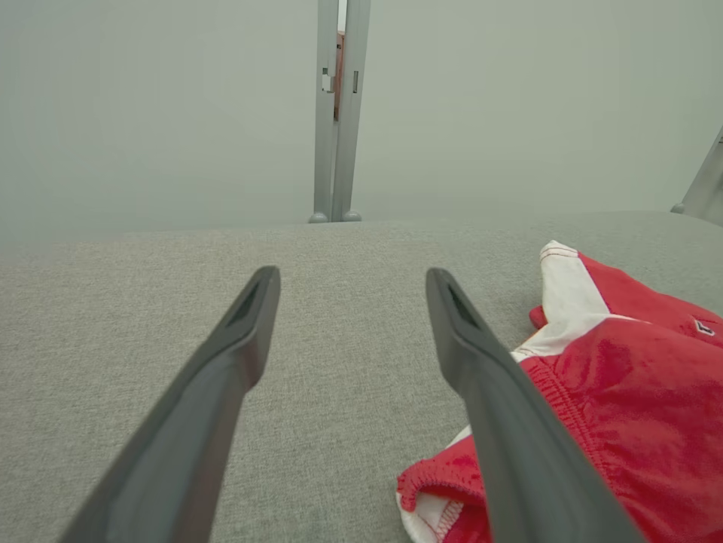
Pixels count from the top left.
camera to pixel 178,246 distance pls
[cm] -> about 34.1 centimeters
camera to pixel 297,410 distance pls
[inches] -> about 8.1 inches
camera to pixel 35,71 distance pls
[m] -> about 0.471 meters
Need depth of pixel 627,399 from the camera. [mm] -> about 169 millimeters
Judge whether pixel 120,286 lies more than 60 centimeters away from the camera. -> no
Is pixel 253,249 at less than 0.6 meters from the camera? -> yes
